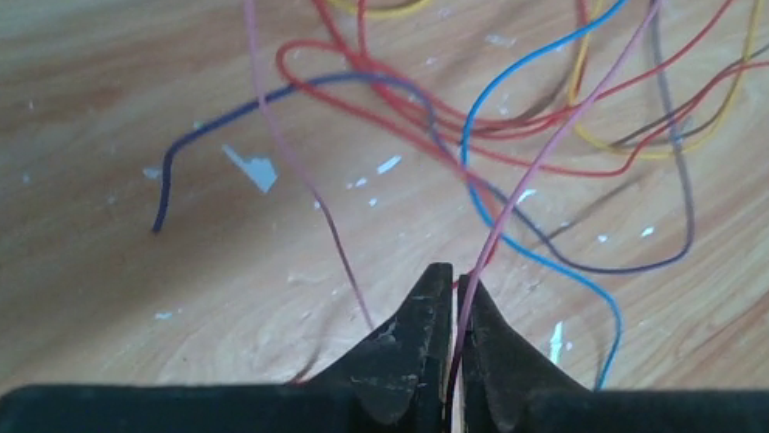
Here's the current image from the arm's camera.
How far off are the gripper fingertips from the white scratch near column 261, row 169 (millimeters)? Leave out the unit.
70
